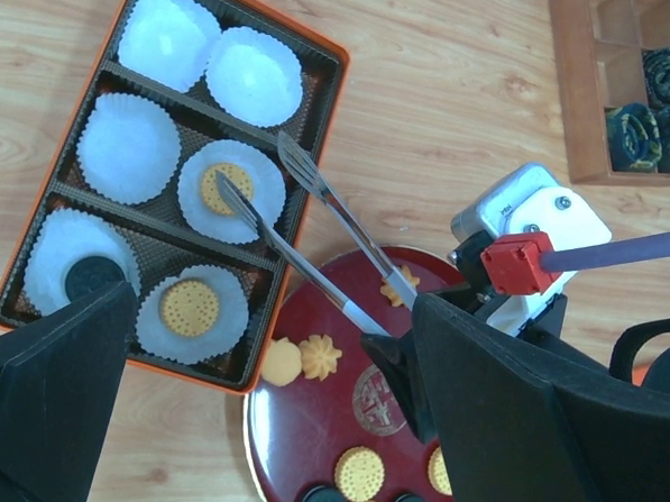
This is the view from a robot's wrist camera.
Panning which way, left or right, would carry the tray at x=171, y=248 out of view before it ever reaches the centre?
A. left
B. right
B.
Is the tray at x=171, y=248 closer to the image's right edge than to its left edge?
A. no
B. yes
A.
